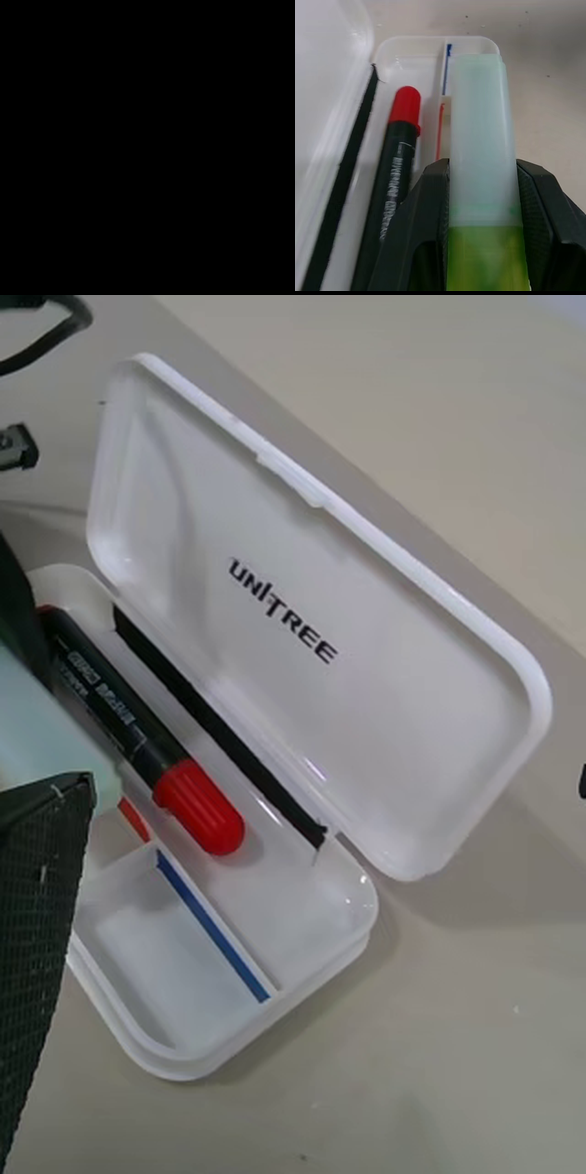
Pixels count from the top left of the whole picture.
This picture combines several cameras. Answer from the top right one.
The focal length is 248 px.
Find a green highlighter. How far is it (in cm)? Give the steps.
Position in the image: (480, 187)
Edge pixels: (450, 175), (517, 175)
Apparent span = 517 - 450 = 67 px
Actual span: about 2.3 cm
Depth = focal length * actual span / apparent span = 248 * 2.3 / 67 = 8.5 cm
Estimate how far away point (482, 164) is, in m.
0.09
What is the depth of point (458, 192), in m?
0.08
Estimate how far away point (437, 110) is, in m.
0.16
